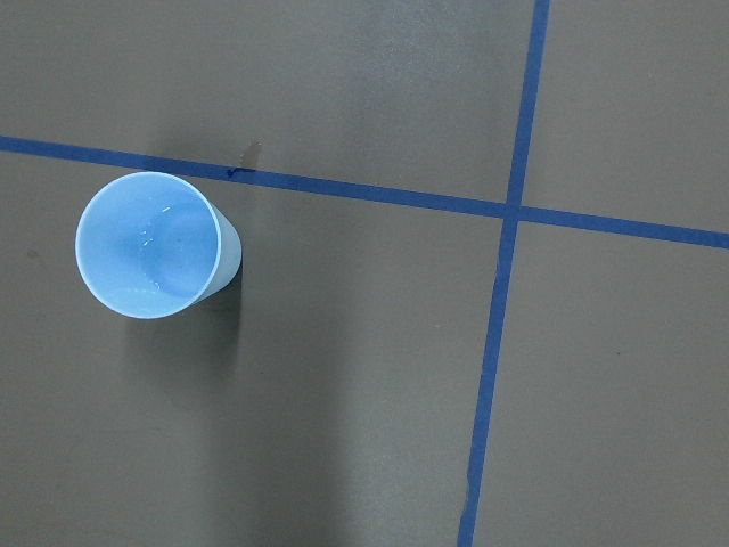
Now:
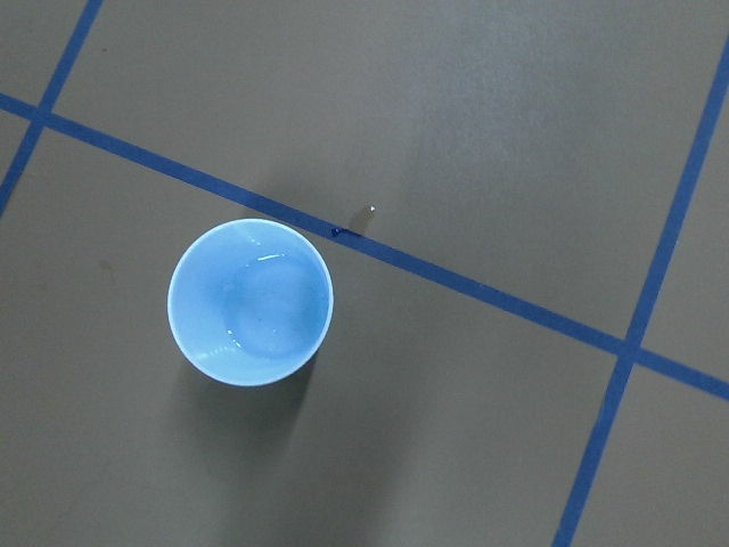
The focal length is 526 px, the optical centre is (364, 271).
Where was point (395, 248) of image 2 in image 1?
[287, 173]
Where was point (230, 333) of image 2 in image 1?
[157, 284]
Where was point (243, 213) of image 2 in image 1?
hidden
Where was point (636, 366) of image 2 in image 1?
[520, 222]
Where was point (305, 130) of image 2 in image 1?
[178, 85]
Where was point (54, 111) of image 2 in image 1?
out of view
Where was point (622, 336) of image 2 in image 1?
[503, 200]
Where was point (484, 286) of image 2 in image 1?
[374, 187]
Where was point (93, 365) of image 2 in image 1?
[49, 344]
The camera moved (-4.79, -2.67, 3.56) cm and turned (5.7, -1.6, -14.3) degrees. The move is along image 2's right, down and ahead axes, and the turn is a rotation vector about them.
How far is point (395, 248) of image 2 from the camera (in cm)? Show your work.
Match in image 1: (287, 173)
Lens distortion: small
Corrected for the turn = (287, 173) rotated by (-5.7, 1.6, 14.3) degrees = (322, 212)
Disparity in x = 322 - 395 = -73 px
Pixels from centre = 322 - 364 = -42 px
Depth = (focal length * move right - pixels from centre * move ahead) / disparity = (526 * (-4.79) - (-42) * 3.56) / (-73) = (-2519.54 - (-149.52)) / (-73) = -2370.02 / (-73) = 32.5 cm
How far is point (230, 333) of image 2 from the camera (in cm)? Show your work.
Match in image 1: (157, 284)
Lens distortion: small
Corrected for the turn = (157, 284) rotated by (-5.7, 1.6, 14.3) degrees = (170, 286)
Disparity in x = 170 - 230 = -60 px
Pixels from centre = 170 - 364 = -194 px
Depth = (focal length * move right - pixels from centre * move ahead) / disparity = (526 * (-4.79) - (-194) * 3.56) / (-60) = (-2519.54 - (-690.64)) / (-60) = -1828.9 / (-60) = 30.5 cm
